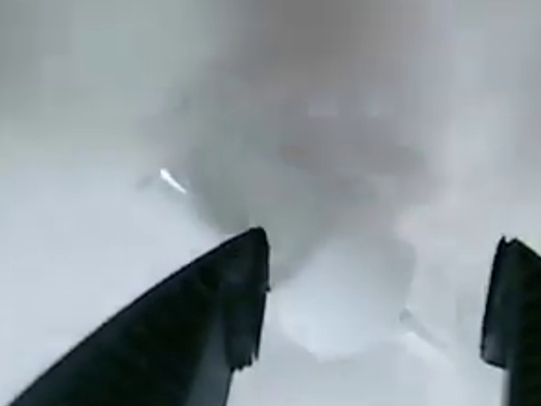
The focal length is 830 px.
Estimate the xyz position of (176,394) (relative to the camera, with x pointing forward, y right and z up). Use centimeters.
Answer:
(10.3, -1.1, -2.3)

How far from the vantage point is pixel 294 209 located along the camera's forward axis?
0.15m

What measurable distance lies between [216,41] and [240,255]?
0.118 feet

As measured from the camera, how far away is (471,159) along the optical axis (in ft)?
0.48

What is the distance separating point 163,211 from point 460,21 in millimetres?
63

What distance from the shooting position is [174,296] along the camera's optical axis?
0.402 feet

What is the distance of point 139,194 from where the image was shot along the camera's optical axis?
0.15 m

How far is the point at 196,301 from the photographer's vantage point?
4.81 inches

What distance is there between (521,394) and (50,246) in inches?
3.72

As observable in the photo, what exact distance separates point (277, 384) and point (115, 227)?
0.05m

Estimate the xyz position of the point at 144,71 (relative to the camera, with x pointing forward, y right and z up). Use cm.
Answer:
(14.1, -2.1, 2.2)

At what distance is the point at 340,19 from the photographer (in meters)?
0.14

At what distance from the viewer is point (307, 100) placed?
0.14 metres

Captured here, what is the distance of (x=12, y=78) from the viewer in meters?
0.14

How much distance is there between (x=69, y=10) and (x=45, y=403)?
2.61 inches

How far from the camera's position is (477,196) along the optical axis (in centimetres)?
15.0

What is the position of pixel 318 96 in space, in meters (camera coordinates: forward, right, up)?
(0.143, 0.008, 0.018)
